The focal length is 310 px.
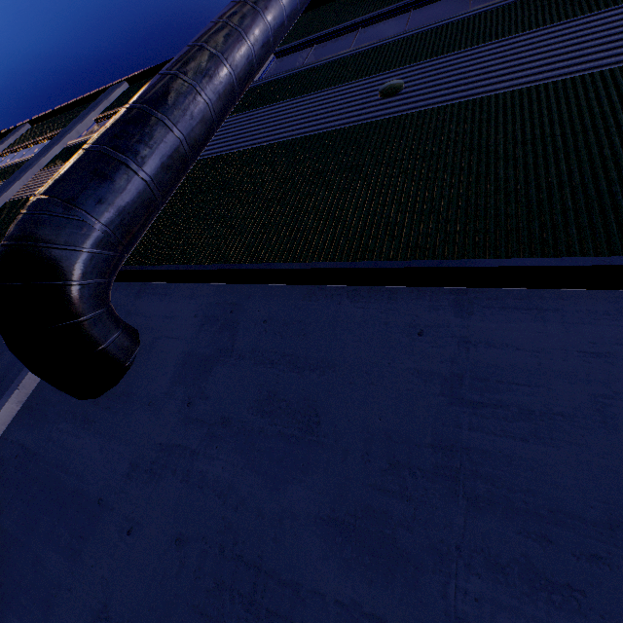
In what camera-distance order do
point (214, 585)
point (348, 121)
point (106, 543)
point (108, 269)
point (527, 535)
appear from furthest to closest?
point (348, 121) → point (108, 269) → point (106, 543) → point (214, 585) → point (527, 535)

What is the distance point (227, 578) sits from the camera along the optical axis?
6.82 feet

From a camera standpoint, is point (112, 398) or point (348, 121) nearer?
point (112, 398)

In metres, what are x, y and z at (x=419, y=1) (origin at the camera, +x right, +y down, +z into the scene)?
(2.29, -6.59, 6.62)

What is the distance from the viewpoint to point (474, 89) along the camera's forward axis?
13.5ft

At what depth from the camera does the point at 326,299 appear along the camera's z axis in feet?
10.1

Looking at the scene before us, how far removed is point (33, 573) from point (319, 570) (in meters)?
2.52

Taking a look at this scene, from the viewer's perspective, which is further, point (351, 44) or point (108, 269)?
point (351, 44)

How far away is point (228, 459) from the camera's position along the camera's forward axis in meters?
2.53

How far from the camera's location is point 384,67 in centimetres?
542

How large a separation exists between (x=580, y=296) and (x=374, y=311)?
4.90ft

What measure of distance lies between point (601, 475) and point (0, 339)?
24.1ft

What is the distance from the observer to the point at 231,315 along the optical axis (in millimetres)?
3420

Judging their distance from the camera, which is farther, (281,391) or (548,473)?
(281,391)

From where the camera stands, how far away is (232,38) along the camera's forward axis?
482 centimetres

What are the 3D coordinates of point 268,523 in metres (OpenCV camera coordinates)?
(-0.30, 1.48, 2.17)

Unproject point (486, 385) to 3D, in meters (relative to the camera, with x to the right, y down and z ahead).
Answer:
(1.21, 0.52, 2.16)

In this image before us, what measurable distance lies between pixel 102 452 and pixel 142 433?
1.52ft

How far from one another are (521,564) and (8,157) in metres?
21.8

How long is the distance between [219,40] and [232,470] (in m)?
5.84

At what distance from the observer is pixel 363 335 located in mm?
2711

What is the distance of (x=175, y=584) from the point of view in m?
2.17

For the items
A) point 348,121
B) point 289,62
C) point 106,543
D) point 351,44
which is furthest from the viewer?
point 289,62
